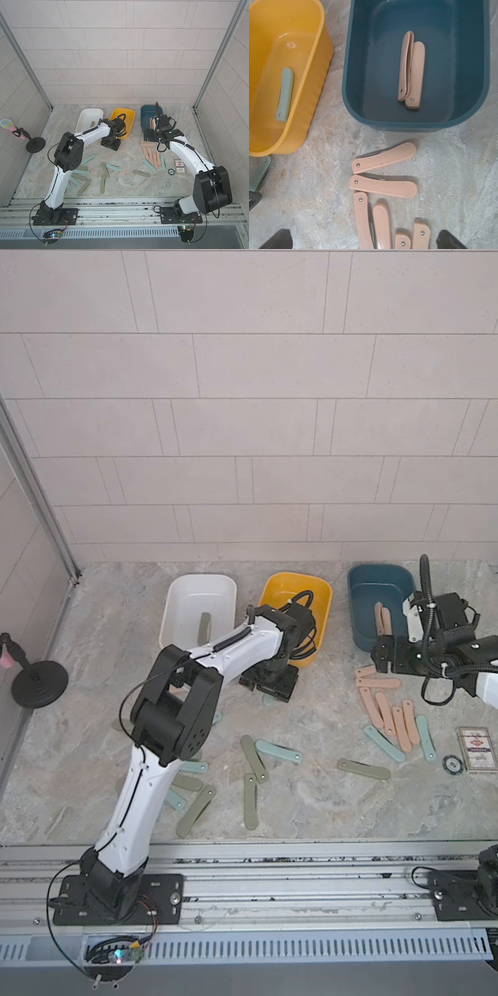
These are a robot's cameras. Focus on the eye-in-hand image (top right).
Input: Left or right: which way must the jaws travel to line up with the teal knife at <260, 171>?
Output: left
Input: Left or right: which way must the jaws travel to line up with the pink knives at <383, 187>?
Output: right
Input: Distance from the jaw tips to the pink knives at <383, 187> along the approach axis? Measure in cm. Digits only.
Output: 12.0
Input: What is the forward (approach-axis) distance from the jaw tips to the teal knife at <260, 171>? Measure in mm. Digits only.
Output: 178
